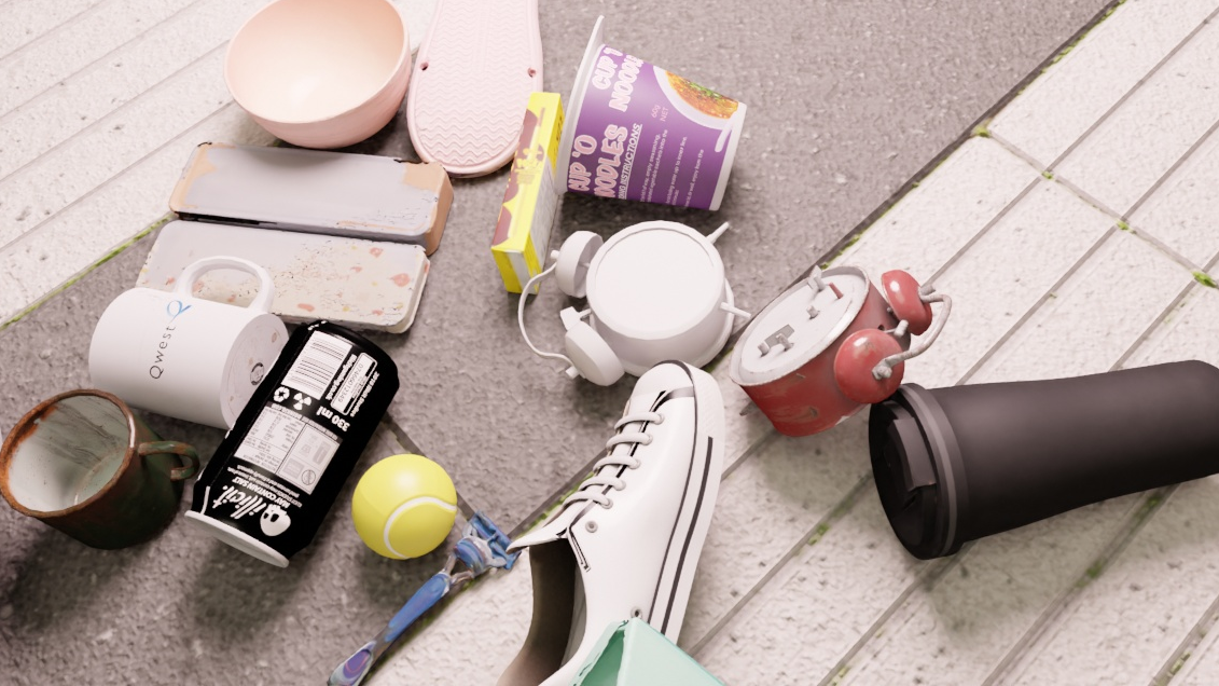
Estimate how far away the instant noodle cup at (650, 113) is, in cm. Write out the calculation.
Endpoints: (603, 19), (557, 191)
Physical span: about 13.4 cm
Span in the image = sqrt((603 - 557)^2 + (191 - 19)^2) = 178 px
Focal length: about 990 px
Depth = focal length * physical span / span in the image = 990 * 13.4 / 178 = 74.5 cm
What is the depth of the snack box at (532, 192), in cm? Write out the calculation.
Endpoints: (560, 95), (508, 291)
Physical span: about 15.5 cm
Span in the image = sqrt((560 - 508)^2 + (291 - 95)^2) = 203 px
Depth = focal length * physical span / span in the image = 990 * 15.5 / 203 = 75.6 cm
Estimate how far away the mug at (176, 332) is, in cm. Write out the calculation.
Endpoints: (90, 340), (287, 339)
Physical span: about 13.7 cm
Span in the image = sqrt((287 - 90)^2 + (340 - 339)^2) = 197 px
Depth = focal length * physical span / span in the image = 990 * 13.7 / 197 = 68.8 cm
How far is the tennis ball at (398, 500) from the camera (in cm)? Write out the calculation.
Endpoints: (351, 507), (458, 508)
Physical span: about 6.8 cm
Span in the image = sqrt((458 - 351)^2 + (508 - 507)^2) = 107 px
Depth = focal length * physical span / span in the image = 990 * 6.8 / 107 = 62.9 cm
